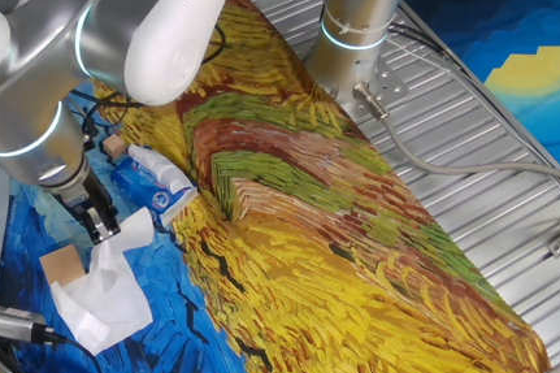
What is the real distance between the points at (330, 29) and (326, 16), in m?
0.025
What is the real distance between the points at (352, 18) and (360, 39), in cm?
5.1
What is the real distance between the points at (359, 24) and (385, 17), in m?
0.045
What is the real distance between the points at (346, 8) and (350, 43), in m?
0.077
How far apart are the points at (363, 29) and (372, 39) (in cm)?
3.7
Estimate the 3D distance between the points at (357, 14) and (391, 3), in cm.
5.8
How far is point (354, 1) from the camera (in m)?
1.019
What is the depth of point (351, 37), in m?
1.081
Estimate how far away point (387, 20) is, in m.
1.057
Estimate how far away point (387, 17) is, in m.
1.050
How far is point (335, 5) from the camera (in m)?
1.057
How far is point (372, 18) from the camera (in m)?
1.038
